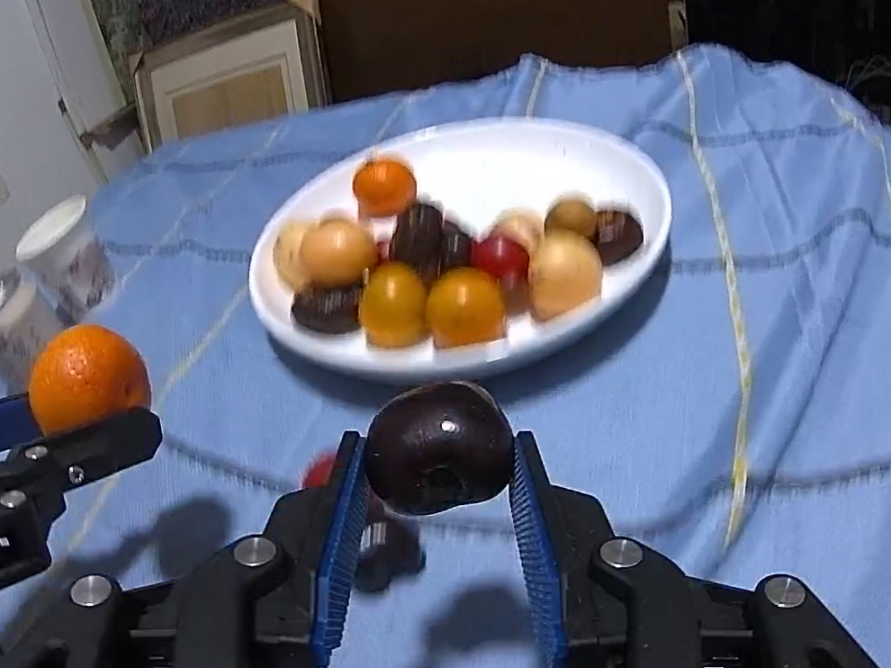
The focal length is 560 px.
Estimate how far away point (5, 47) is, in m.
1.00
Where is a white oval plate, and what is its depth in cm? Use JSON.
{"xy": [483, 167], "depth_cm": 40.5}
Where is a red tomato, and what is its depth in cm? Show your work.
Pixel: (499, 257)
Edge pixels: (477, 241), (526, 276)
Size in pixels = √((526 − 477)² + (276 − 241)²) = 60 px
Actual size ≈ 2.9 cm
Distance = focal length × actual size / size in pixels = 560 × 2.9 / 60 = 27.1 cm
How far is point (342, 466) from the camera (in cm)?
10.5
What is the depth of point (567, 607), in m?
0.07
